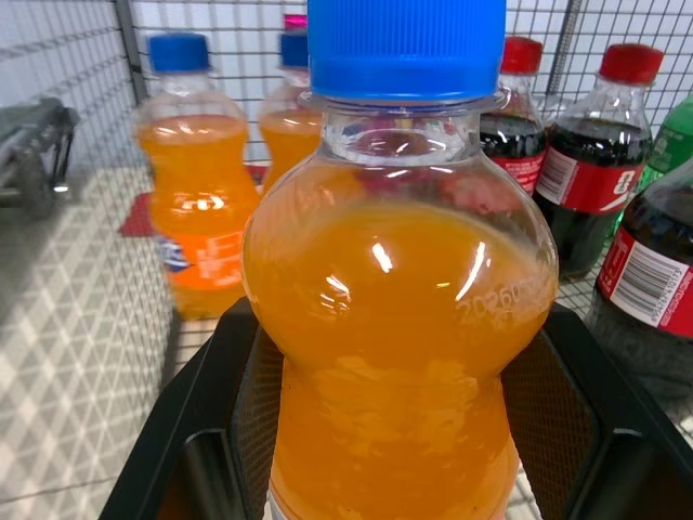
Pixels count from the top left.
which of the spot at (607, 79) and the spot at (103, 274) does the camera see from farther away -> spot at (103, 274)
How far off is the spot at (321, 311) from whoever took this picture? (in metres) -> 0.065
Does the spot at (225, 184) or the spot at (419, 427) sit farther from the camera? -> spot at (225, 184)
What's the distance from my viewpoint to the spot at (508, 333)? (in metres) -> 0.067
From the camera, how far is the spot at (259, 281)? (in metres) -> 0.070
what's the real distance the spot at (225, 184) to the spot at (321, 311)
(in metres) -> 0.190
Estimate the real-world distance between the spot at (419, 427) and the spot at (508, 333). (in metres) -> 0.025
